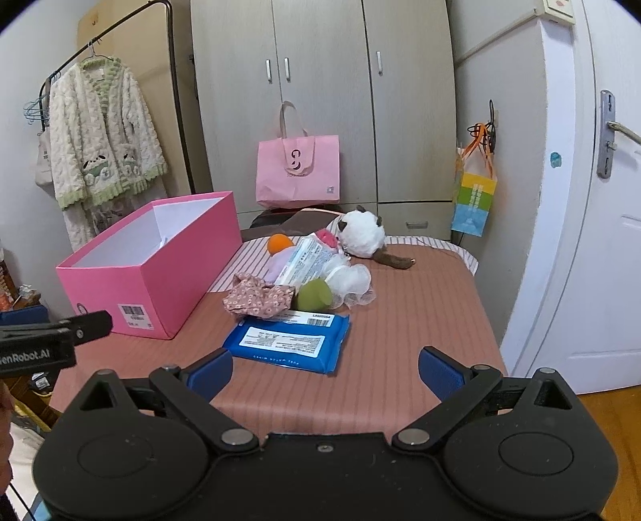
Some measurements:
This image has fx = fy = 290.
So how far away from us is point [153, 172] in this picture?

44.1 in

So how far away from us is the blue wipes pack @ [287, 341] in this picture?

12.3 in

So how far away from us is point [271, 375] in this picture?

11.7 in

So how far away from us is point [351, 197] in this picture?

47.7 in

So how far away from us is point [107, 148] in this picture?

34.8 in

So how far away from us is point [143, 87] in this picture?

40.4 in

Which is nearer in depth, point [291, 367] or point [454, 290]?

point [291, 367]

